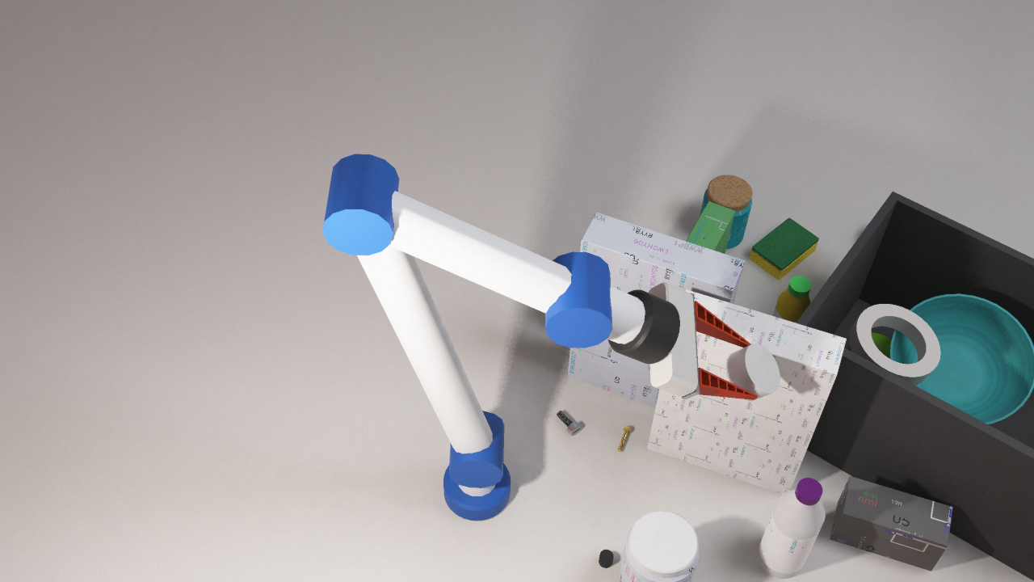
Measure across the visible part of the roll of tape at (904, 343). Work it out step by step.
Physical size ≈ 11.5 cm
Edge pixels: (857, 318), (937, 361)
Apparent size = √((937 - 857)² + (361 - 318)²) = 91 px
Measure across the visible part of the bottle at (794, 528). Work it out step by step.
Physical size ≈ 5.8 cm
Edge pixels: (770, 517), (816, 538)
Apparent size = √((816 - 770)² + (538 - 517)²) = 51 px
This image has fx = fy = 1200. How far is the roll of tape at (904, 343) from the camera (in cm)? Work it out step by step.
Depth = focal length × physical size / apparent size = 1200 × 11.5 / 91 = 151.6 cm
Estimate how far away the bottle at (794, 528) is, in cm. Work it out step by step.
Depth = focal length × physical size / apparent size = 1200 × 5.8 / 51 = 136.5 cm
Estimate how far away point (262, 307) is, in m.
1.790
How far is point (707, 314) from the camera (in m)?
1.351
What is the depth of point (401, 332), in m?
1.292
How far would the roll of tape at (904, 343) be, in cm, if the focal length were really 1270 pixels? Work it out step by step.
Depth = focal length × physical size / apparent size = 1270 × 11.5 / 91 = 160.5 cm
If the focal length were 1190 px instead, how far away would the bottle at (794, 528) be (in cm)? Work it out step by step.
Depth = focal length × physical size / apparent size = 1190 × 5.8 / 51 = 135.3 cm
